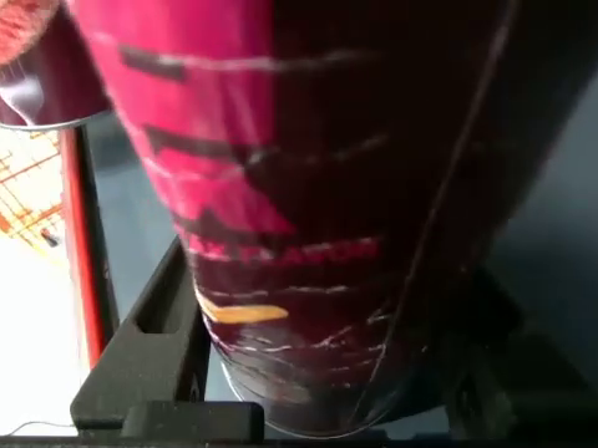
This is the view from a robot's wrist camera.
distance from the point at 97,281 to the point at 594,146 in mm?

About 251 mm.

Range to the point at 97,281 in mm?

About 170 mm.

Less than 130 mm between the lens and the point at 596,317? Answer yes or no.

No.

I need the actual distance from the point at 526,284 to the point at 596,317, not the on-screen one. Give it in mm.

About 27 mm.

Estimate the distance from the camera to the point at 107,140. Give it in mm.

About 234 mm.

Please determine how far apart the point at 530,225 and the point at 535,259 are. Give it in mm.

About 19 mm.

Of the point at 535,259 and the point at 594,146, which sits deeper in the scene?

The point at 594,146.

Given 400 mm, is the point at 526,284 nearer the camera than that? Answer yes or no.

Yes.

